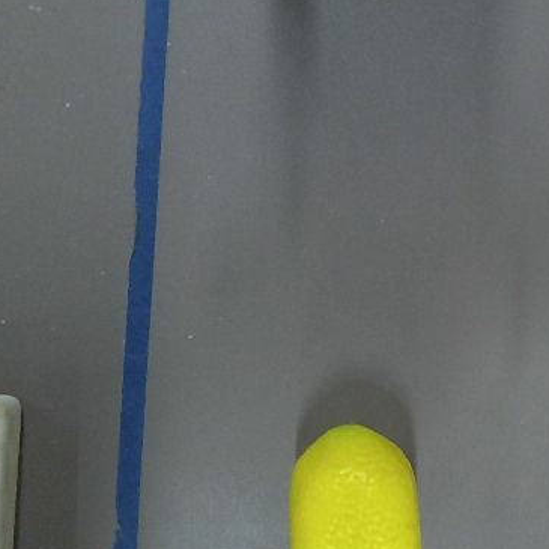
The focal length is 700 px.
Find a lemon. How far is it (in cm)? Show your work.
Pixel: (354, 500)
Opposite edges: (292, 536), (420, 536)
Span in pixels = 420 - 292 = 128 px
True span ≈ 4.9 cm
Depth = focal length · true span / span in pixels = 700 · 4.9 / 128 = 26.8 cm
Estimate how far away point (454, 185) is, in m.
0.30
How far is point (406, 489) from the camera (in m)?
0.27
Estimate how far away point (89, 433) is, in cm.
29.3
